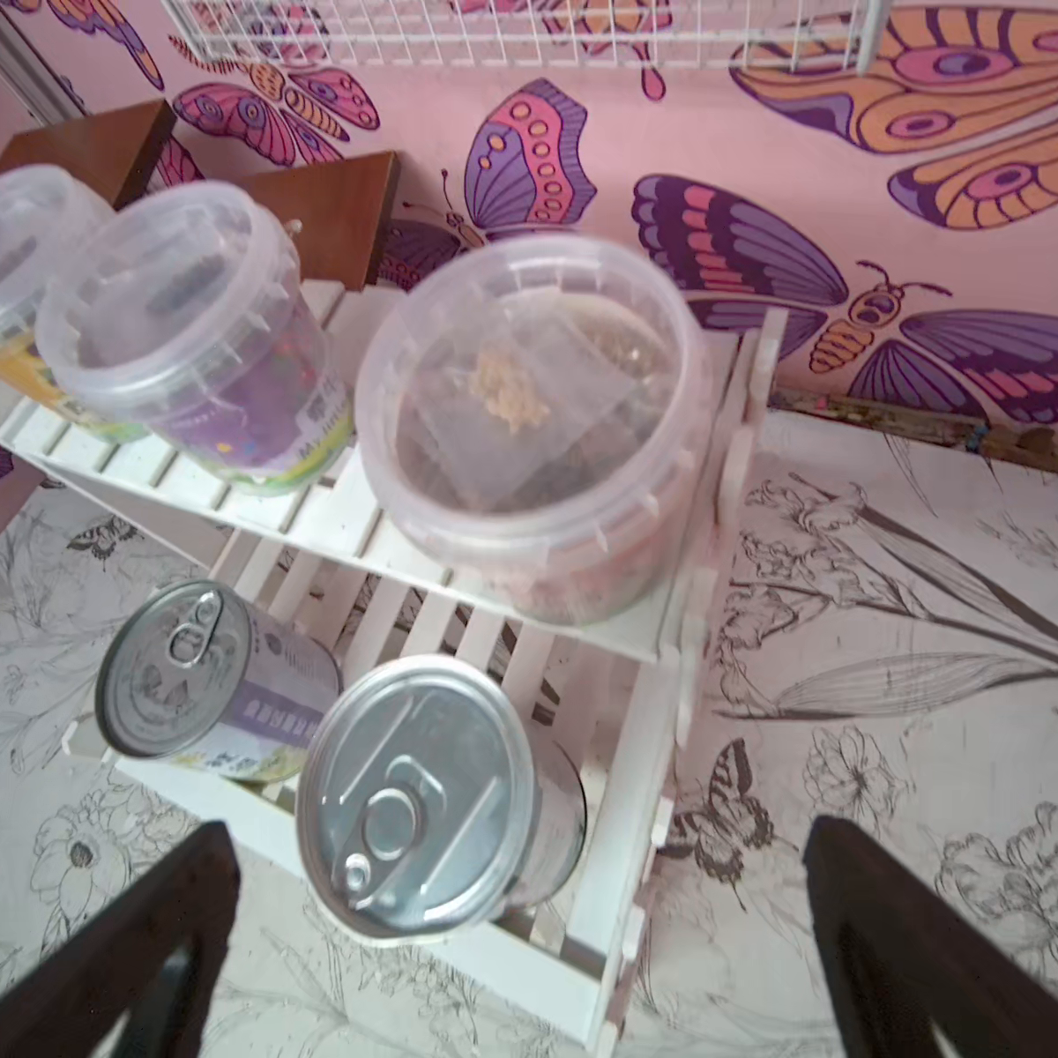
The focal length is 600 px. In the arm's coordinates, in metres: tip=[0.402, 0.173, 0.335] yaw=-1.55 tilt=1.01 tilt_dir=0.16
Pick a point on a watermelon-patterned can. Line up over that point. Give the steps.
Watermelon-patterned can: pixel (217, 689)
Spot straight below the gripper: (621, 885)
Error right in the picture ≈ -0.159 m
Error up in the picture ≈ 0.066 m
Picture right, in the arm's axes = (cos(yaw), sin(yaw)) = (cos(-1.55), sin(-1.55)) = (0.021, -1.000)
Picture up, in the arm's axes = (-sin(yaw), cos(yaw)) = (1.000, 0.021)
Move = error right × picture right + error up × picture up = -0.159 × (0.021, -1.000) + 0.066 × (1.000, 0.021) = (0.063, 0.160) m
New position = tip + move = (0.402, 0.173) + (0.063, 0.160) = (0.465, 0.333) m
Length of the move = √(0.063² + 0.160²) = 0.172 m
Lined up before the move (within 0.02 m)? 0.172 ≥ 0.02, so no
